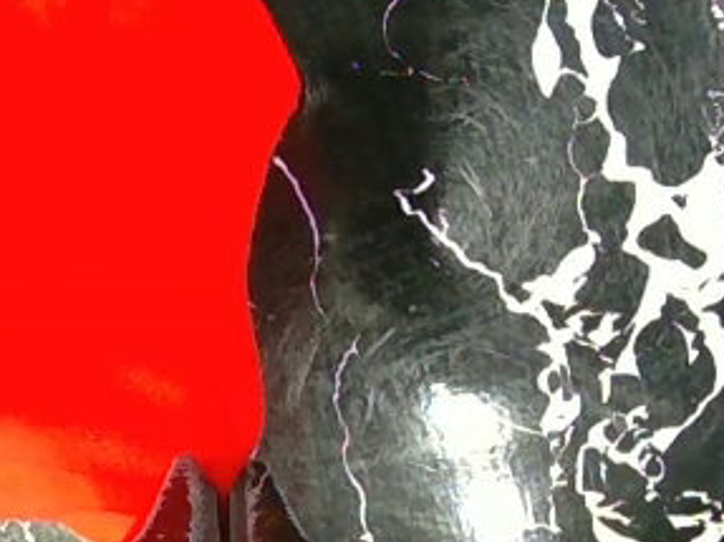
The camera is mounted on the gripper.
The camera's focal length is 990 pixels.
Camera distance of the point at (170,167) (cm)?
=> 23.7 cm.
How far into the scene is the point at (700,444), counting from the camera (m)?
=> 0.266 m.
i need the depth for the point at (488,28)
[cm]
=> 24.6 cm.
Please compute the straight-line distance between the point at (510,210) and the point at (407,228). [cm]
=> 2.6 cm.
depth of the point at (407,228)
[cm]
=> 25.5 cm.
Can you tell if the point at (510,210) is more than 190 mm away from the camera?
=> Yes.
